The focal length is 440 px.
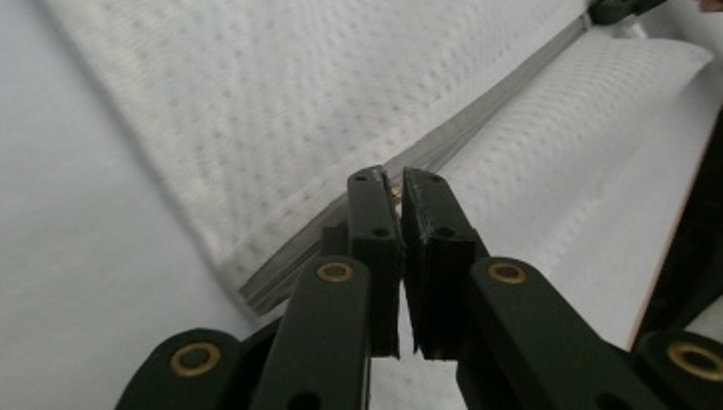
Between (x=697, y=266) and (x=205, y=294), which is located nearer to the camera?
(x=205, y=294)

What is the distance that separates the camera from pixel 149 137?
11.8 centimetres

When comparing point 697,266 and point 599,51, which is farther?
point 697,266

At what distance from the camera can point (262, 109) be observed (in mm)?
137

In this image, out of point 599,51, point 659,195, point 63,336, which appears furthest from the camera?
point 659,195

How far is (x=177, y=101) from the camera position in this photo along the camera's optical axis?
123 mm

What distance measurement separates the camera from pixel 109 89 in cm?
11.4

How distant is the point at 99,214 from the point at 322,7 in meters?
0.10

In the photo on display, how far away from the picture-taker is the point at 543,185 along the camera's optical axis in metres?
0.20

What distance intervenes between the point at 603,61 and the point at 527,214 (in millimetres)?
107

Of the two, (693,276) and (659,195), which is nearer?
(659,195)

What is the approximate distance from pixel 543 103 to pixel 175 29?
0.16 m

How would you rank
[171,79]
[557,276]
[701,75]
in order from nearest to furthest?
[171,79] → [557,276] → [701,75]

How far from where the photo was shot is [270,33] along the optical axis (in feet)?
0.47

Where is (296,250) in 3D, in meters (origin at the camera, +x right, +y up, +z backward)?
(-0.018, -0.013, -0.122)

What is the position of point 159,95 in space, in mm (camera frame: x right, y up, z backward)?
(-57, 31, -121)

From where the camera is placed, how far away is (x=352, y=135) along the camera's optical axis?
0.15m

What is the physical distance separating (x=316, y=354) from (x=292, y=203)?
0.07m

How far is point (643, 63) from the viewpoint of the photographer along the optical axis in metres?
0.23

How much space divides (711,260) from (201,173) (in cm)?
39.8

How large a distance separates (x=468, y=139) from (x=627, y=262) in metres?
0.13

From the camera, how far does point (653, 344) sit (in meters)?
0.06

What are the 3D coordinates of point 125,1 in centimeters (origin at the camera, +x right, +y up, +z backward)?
(-6.7, 5.8, -12.0)
